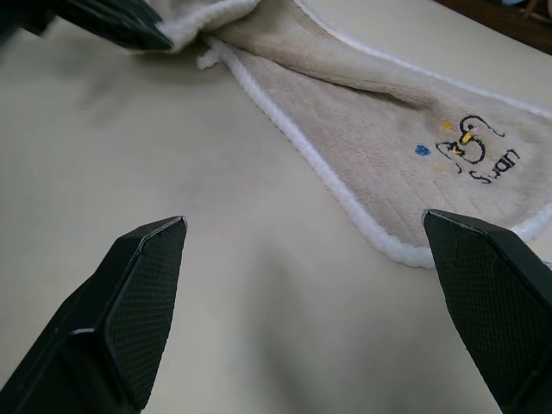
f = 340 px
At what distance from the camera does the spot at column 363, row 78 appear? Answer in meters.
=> roughly 0.268 m
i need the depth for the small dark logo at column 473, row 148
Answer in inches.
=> roughly 9.2 in
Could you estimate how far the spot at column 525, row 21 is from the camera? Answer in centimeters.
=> roughly 36.5 cm
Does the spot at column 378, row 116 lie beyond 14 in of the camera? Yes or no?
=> no
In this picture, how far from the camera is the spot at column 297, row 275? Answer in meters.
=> roughly 0.164 m
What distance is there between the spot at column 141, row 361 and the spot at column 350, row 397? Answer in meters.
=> roughly 0.094 m
